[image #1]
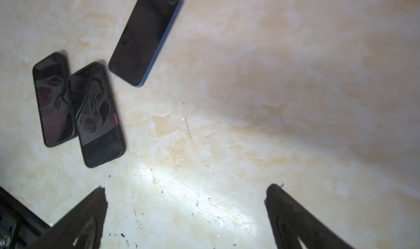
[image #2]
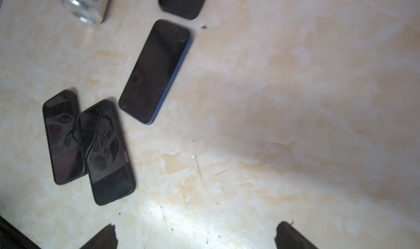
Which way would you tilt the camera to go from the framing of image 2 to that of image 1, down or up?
down
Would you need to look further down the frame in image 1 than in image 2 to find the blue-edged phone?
no
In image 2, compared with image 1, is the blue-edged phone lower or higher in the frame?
lower
